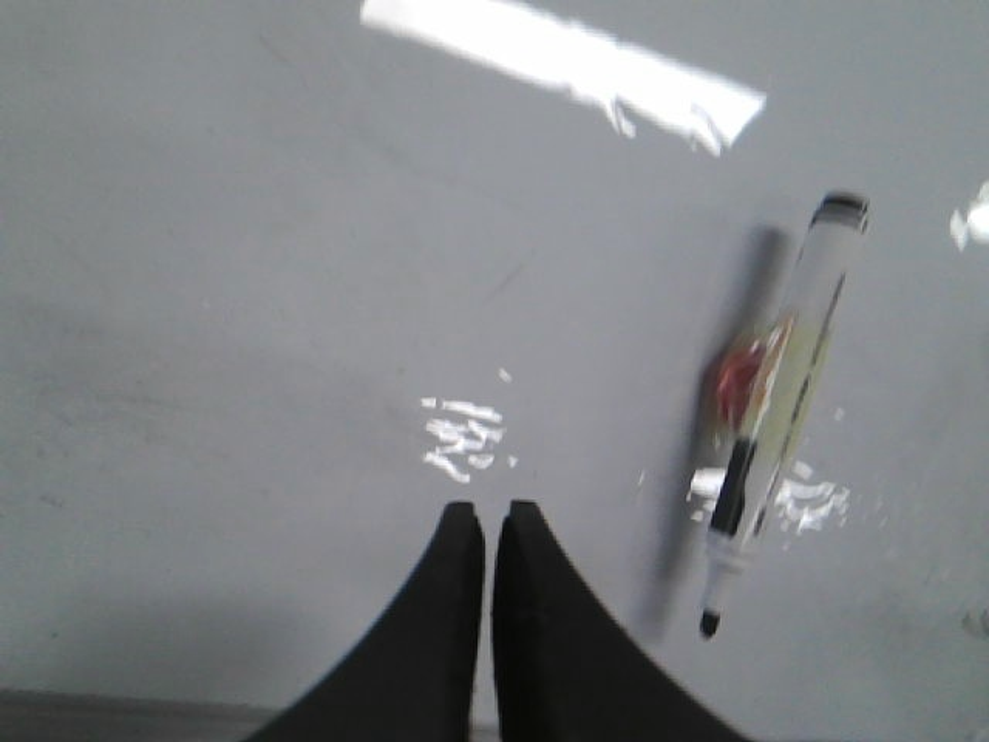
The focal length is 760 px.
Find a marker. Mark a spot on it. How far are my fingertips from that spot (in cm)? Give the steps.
Where the fingertips would meet: pixel (493, 556), depth ≈ 11.6 cm
Marker: pixel (798, 339), depth ≈ 23.8 cm
Ahead = object depth − fingertip depth = 23.8 − 11.6 = 12.2 cm
Right of the fingertips ≈ 9.4 cm
Down from the fingertips ≈ -3.3 cm
Straight-line distance = √(ahead² + right² + down²) = √(12.2² + 9.4² + (-3.3)²) = 15.8 cm
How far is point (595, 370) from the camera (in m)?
0.227
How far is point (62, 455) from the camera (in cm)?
18.3
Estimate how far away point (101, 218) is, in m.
0.181
